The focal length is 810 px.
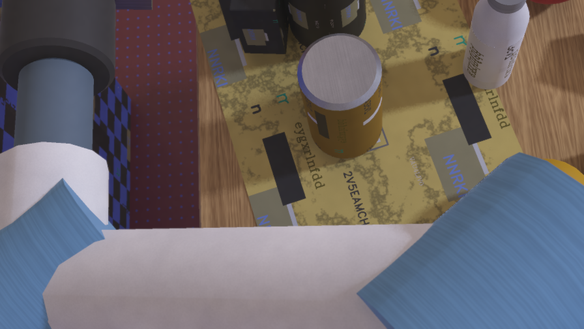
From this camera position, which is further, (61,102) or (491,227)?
(61,102)

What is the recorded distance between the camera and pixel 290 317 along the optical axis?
1.081 feet

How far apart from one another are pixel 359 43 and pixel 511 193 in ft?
1.14

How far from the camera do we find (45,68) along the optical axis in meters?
0.46

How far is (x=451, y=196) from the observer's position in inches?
28.05

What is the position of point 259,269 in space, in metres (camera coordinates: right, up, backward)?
(-0.013, -0.044, -0.338)

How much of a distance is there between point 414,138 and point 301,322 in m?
0.43

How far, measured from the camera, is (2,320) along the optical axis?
14.93 inches

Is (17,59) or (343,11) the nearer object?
(17,59)

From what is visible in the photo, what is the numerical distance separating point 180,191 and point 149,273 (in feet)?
3.77

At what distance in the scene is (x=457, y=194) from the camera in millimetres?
712

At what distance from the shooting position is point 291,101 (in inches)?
29.83

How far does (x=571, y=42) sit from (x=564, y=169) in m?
0.16

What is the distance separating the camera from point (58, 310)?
380mm

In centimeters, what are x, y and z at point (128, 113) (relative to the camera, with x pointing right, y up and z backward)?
(-31.2, 9.6, -154.5)

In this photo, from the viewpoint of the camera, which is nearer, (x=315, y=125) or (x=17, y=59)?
(x=17, y=59)

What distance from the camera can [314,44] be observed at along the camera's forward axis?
0.64m

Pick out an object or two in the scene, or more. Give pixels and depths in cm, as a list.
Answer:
- can (342, 94): 62.2 cm
